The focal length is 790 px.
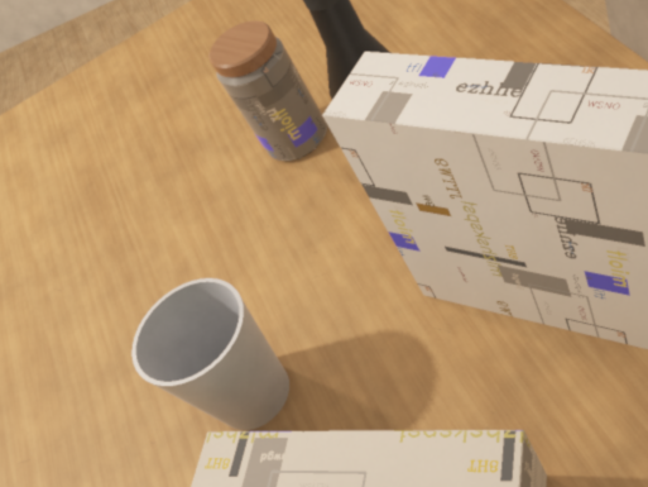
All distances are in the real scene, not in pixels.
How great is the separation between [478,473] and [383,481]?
59 millimetres

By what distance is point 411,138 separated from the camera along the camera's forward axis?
0.47 meters

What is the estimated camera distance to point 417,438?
0.48 m

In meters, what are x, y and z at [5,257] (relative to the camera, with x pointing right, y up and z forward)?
(-0.343, -0.016, 0.907)

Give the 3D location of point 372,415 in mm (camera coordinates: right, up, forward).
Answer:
(36, -129, 593)

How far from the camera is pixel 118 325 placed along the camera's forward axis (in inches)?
30.23

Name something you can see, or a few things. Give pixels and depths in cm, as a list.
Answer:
- jar (268, 90): 74.1 cm
- cup (197, 342): 63.8 cm

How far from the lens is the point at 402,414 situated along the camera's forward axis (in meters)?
0.58

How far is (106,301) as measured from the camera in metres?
0.80

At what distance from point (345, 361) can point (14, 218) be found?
0.50 m

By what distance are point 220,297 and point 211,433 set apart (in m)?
0.11

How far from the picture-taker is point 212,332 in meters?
0.64

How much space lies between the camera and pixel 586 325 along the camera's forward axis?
0.55m

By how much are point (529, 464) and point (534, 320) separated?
0.466 ft

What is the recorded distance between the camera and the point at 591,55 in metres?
0.73
